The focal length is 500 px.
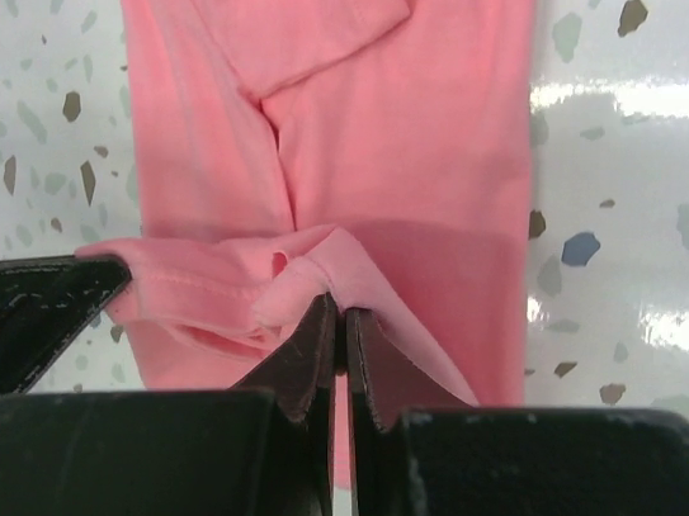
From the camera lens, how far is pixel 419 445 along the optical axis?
32 mm

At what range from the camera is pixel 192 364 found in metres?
0.249

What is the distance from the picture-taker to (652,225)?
0.187 m

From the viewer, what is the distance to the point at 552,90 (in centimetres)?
19.0

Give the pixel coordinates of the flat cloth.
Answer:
(362, 140)

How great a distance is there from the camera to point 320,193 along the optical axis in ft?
0.751

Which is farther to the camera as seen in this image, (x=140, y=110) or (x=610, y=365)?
(x=140, y=110)

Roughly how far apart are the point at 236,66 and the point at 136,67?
0.242ft

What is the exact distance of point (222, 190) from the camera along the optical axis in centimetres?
24.9

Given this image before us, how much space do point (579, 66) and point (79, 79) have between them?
0.868 ft

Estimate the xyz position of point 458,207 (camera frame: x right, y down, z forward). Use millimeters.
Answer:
(47, -21, 207)

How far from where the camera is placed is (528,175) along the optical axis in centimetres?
19.5

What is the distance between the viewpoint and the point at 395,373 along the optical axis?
87mm

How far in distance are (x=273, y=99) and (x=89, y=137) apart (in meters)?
0.137

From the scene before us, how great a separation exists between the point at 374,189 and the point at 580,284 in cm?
9.4

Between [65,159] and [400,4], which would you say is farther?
[65,159]

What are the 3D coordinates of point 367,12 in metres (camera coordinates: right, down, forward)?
(0.009, -0.098, 0.195)

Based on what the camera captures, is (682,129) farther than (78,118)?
No
